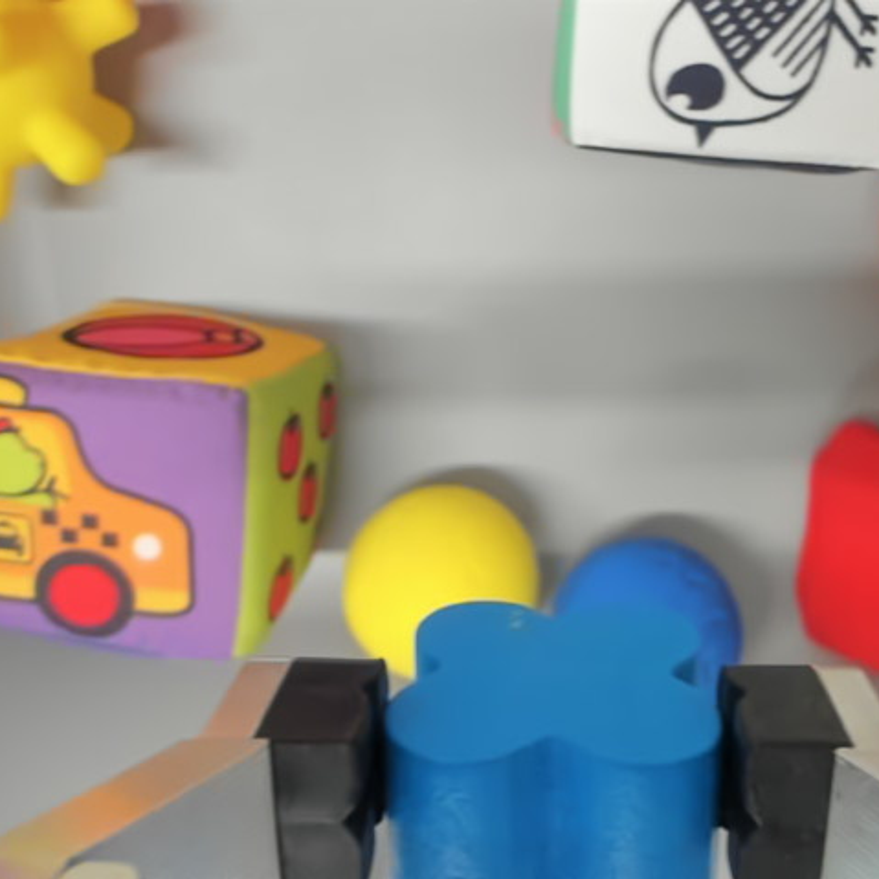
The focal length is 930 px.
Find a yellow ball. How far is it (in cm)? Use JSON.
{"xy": [443, 545], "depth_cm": 27.4}
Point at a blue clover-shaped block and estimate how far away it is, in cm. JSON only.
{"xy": [553, 742], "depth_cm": 9.8}
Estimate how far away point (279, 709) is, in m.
0.096
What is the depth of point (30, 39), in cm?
23.6
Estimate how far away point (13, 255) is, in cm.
29.9
